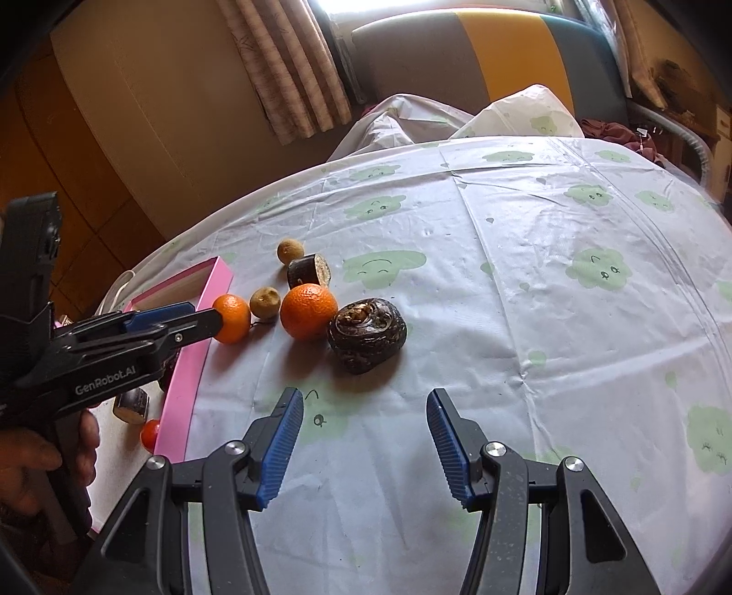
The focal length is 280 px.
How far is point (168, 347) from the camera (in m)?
0.125
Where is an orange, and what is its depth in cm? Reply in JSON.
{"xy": [309, 306], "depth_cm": 17.4}
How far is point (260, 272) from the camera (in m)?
0.277
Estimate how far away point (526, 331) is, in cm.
14.7
